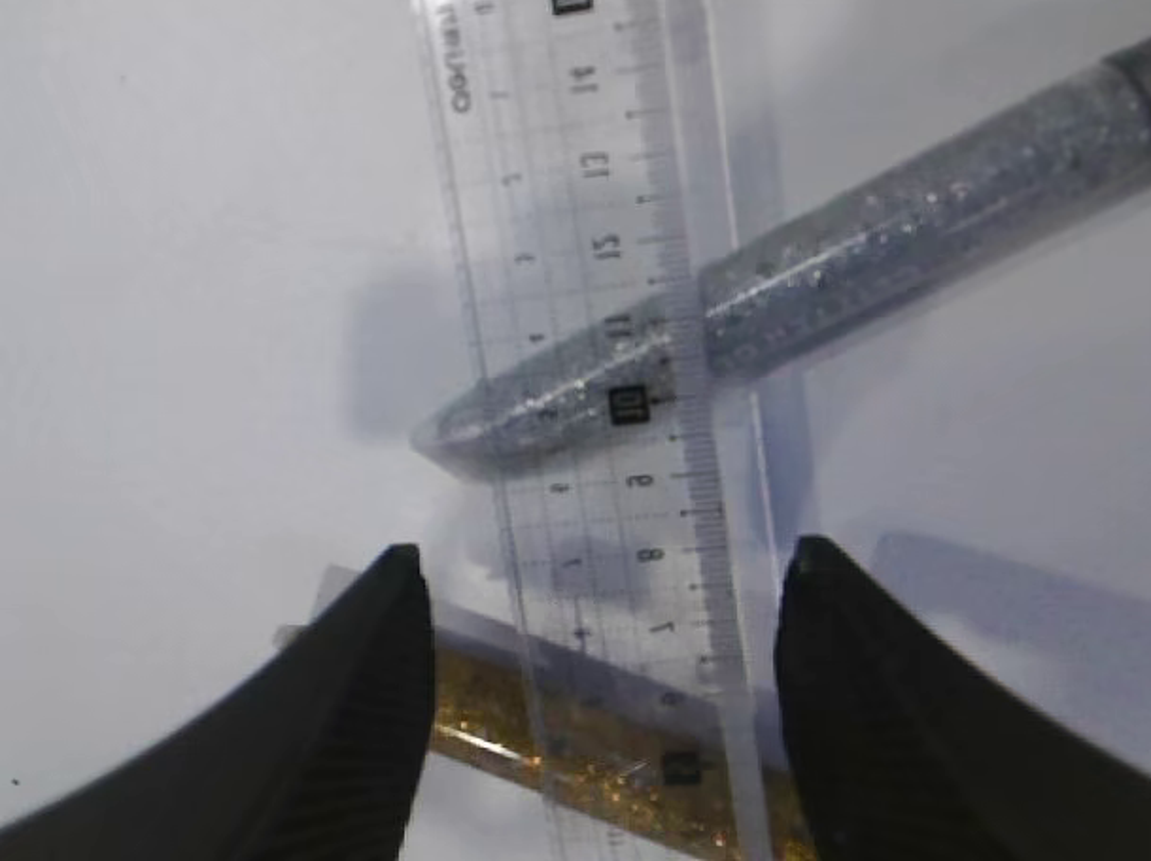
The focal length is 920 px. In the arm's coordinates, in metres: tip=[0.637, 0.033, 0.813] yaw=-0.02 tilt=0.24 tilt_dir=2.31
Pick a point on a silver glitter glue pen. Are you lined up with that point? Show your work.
Silver glitter glue pen: at (889, 229)
Spot straight below the gripper: (612, 529)
Gap right in the picture ≈ 0.034 m
Gap up in the picture ≈ 0.045 m
Picture right, in the arm's axes = (cos(yaw), sin(yaw)) = (cos(-0.02), sin(-0.02)) = (1.000, -0.020)
Picture up, in the arm's axes = (-sin(yaw), cos(yaw)) = (0.020, 1.000)
Move = gap right * picture right + gap up * picture up = 0.034 * (1.000, -0.020) + 0.045 * (0.020, 1.000) = (0.035, 0.044) m
New position = tip + move = (0.637, 0.033) + (0.035, 0.044) = (0.672, 0.077) m
Distance to move = sqrt(0.035^2 + 0.044^2) = 0.056 m
Lined up (within 0.02 m)? 0.056 >= 0.02, so no
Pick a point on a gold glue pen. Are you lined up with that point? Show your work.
Gold glue pen: at (539, 733)
Spot straight below the gripper: (612, 529)
Gap right in the picture ≈ -0.008 m
Gap up in the picture ≈ -0.026 m
Picture right, in the arm's axes = (cos(yaw), sin(yaw)) = (cos(-0.02), sin(-0.02)) = (1.000, -0.020)
Picture up, in the arm's axes = (-sin(yaw), cos(yaw)) = (0.020, 1.000)
Move = gap right * picture right + gap up * picture up = -0.008 * (1.000, -0.020) + (-0.026) * (0.020, 1.000) = (-0.009, -0.026) m
New position = tip + move = (0.637, 0.033) + (-0.009, -0.026) = (0.628, 0.007) m
Distance to move = sqrt((-0.009)^2 + (-0.026)^2) = 0.028 m
Lined up (within 0.02 m)? 0.028 >= 0.02, so no
